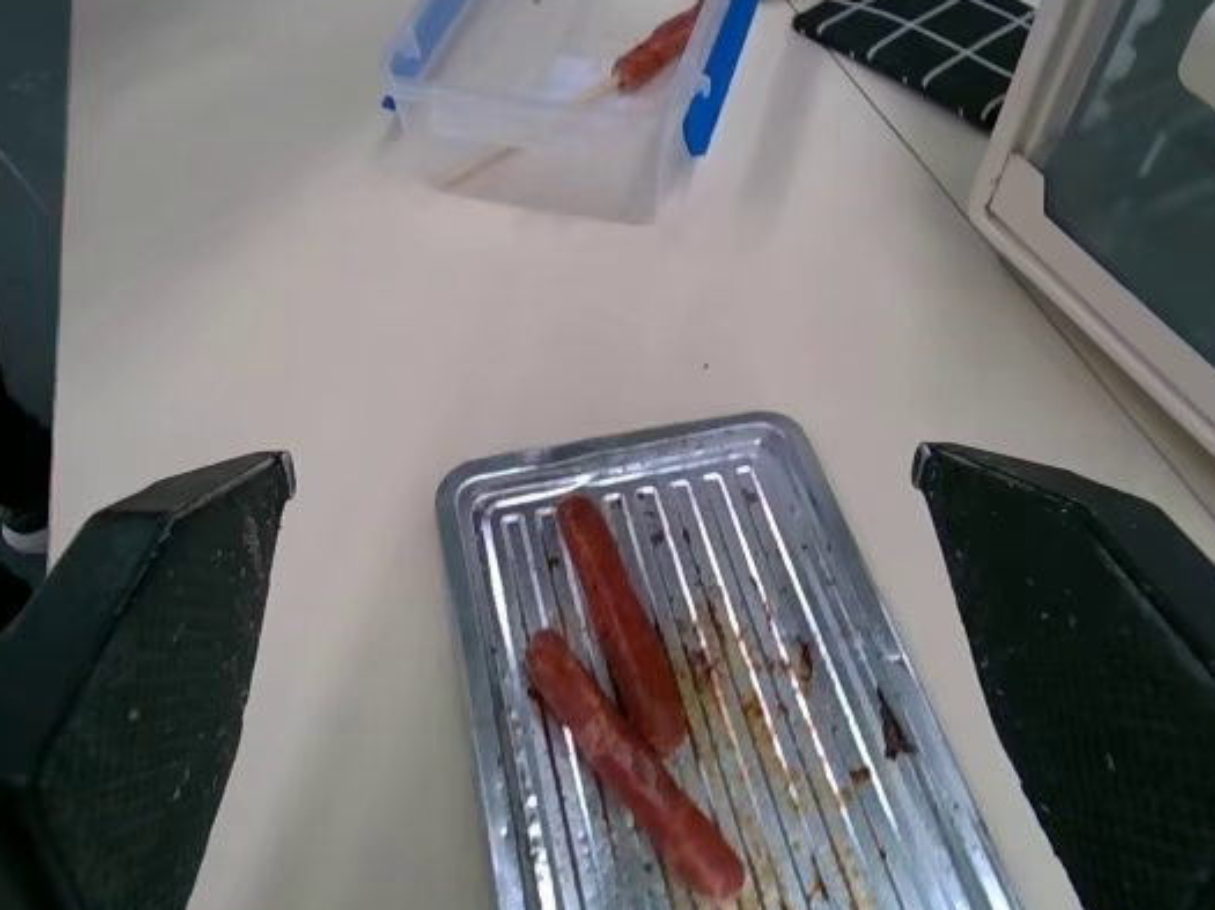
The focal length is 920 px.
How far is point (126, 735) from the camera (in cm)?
6.3
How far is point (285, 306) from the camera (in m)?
0.406
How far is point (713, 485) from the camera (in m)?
0.336
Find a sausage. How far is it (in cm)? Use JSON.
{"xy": [630, 769], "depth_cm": 26.1}
